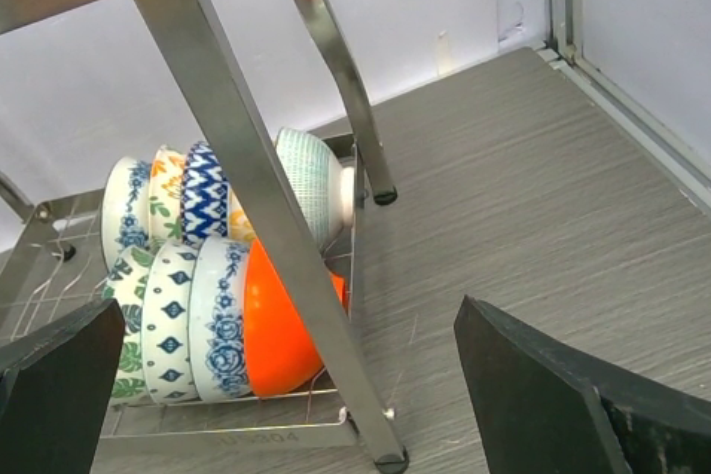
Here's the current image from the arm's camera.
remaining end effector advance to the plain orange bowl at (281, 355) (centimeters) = 9.3
